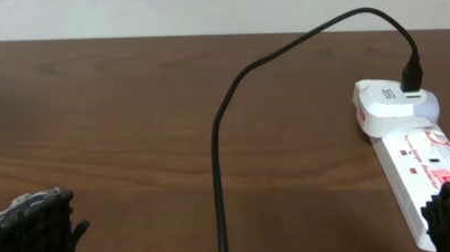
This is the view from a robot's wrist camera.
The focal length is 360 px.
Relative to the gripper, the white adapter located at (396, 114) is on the right.
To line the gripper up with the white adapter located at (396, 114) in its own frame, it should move 13.6cm right and 8.4cm down.
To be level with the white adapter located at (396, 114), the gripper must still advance 21.5cm.
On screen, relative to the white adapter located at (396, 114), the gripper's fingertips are lower.
